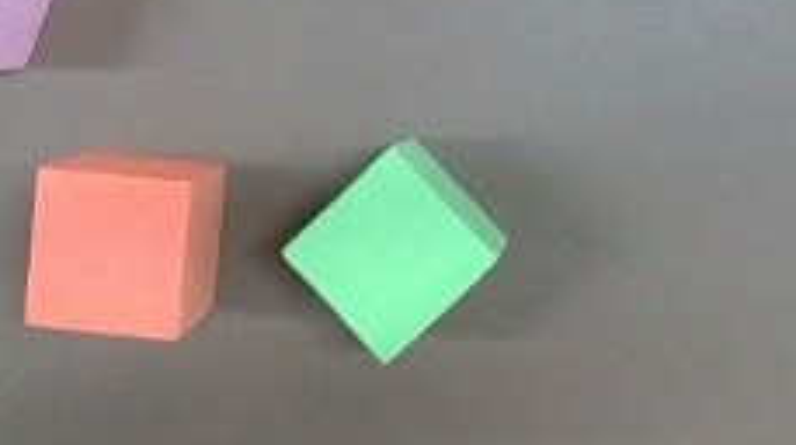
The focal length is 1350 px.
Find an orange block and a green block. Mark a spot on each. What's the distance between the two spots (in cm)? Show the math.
Orange block: at (130, 248), depth ≈ 51.1 cm
Green block: at (394, 255), depth ≈ 51.1 cm
Gap across the image ≈ 10.1 cm
Depth gap = 51.1 - 51.1 = 0.0 cm
Distance = √(gap across the image² + depth gap²) = √(10.1² + 0.0²) = 10.1 cm
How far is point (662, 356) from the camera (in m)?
0.57
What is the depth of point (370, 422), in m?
0.58
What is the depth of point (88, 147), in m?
0.57
